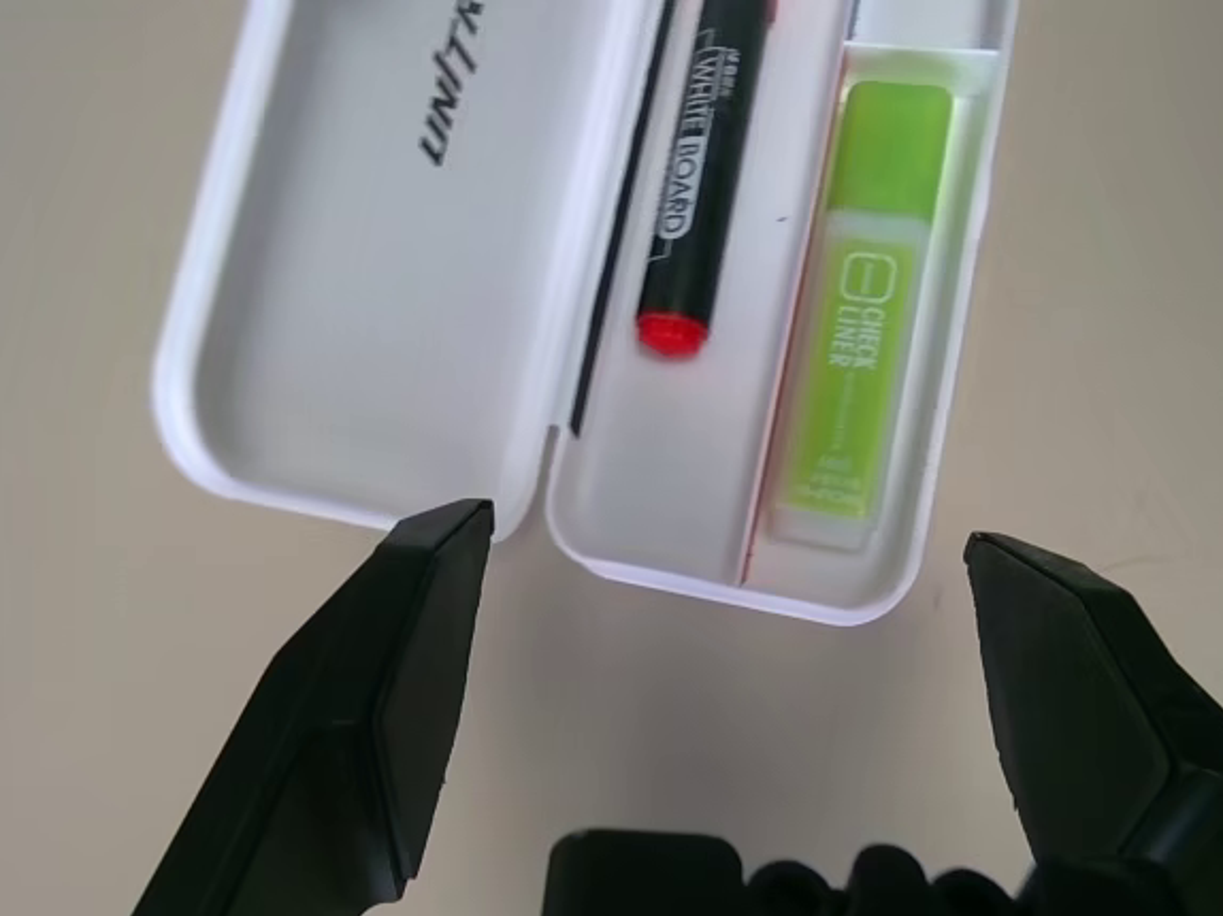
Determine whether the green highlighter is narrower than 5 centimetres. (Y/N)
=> Y.
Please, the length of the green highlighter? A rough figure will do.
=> 11 centimetres.
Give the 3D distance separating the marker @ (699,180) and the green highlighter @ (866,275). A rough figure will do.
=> 5 centimetres.
